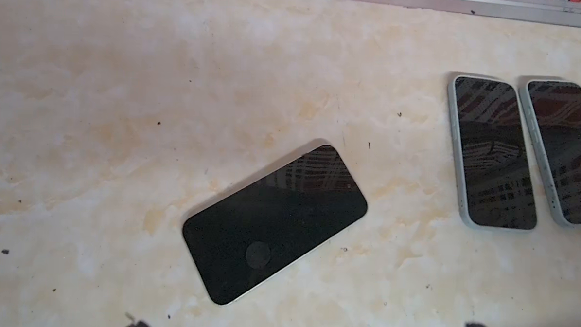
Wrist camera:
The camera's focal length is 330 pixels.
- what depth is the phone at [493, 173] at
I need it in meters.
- 0.315 meters
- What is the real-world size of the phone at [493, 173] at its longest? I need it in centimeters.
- 14.8 centimeters
